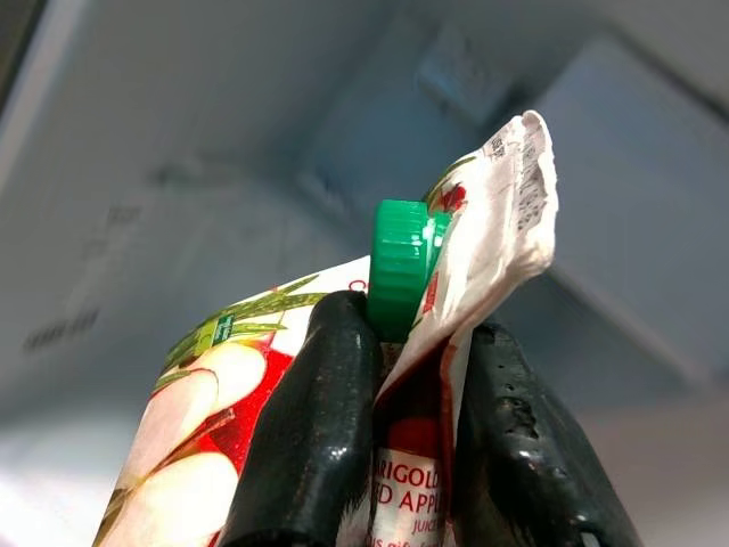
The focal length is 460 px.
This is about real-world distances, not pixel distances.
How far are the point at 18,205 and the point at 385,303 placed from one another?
20.4 cm

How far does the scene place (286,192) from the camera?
40.9 centimetres

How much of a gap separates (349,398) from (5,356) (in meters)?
0.291

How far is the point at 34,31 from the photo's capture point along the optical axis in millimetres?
168

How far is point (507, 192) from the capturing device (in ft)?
0.239

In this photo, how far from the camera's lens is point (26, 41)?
16.9 cm

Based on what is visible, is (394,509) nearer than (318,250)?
Yes

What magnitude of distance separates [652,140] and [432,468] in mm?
220

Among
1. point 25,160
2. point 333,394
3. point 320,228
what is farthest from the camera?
point 320,228

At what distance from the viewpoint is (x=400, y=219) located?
83 mm

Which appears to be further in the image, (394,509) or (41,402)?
(41,402)

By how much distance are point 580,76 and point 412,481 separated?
0.219 m

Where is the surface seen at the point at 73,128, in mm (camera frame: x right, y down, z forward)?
(-129, -62, 202)

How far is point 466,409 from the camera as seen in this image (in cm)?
6.5

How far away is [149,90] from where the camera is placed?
22.7 cm

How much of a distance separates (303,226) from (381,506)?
34.0 cm

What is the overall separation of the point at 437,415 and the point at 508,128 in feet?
0.179

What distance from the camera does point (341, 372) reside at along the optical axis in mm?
65

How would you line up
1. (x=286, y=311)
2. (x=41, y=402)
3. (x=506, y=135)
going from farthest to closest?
(x=41, y=402) > (x=286, y=311) > (x=506, y=135)

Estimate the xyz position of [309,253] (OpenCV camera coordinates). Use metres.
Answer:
(-0.046, -0.011, 0.377)

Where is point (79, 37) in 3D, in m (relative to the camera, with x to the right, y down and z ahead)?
(-0.111, -0.089, 0.178)

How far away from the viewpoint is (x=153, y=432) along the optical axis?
10.1 cm

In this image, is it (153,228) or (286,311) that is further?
(153,228)
